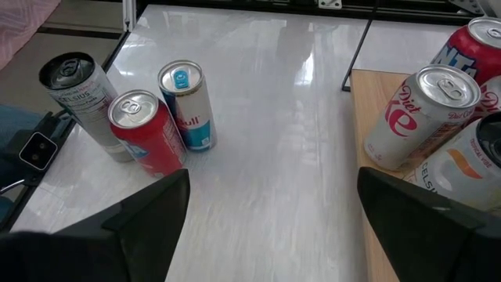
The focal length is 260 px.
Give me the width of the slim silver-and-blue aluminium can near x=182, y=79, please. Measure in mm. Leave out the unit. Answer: 46
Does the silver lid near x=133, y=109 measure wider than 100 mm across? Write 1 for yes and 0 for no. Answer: 0
